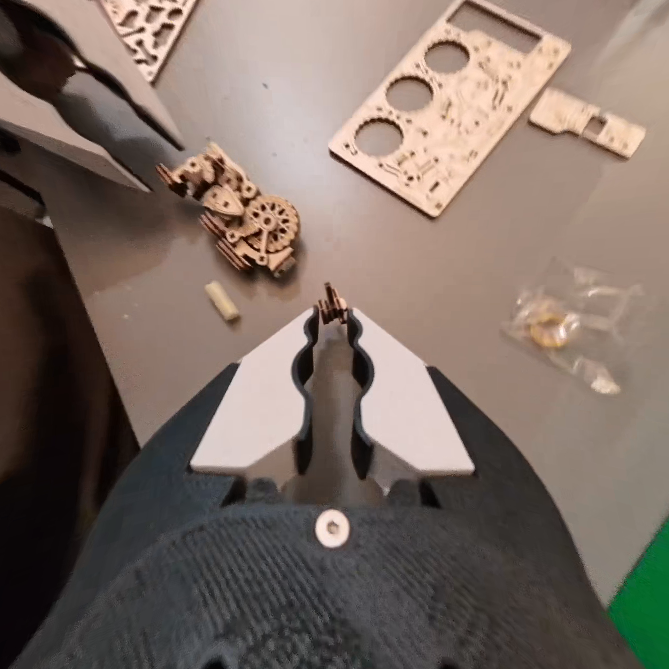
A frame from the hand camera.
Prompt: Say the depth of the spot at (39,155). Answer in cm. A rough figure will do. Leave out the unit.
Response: 21

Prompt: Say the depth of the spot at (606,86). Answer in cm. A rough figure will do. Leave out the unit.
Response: 19

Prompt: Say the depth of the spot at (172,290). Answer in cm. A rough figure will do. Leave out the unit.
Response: 18

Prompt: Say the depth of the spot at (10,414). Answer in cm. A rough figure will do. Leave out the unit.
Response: 15

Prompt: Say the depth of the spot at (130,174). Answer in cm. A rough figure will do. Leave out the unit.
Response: 16

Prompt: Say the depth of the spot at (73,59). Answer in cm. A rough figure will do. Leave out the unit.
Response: 18

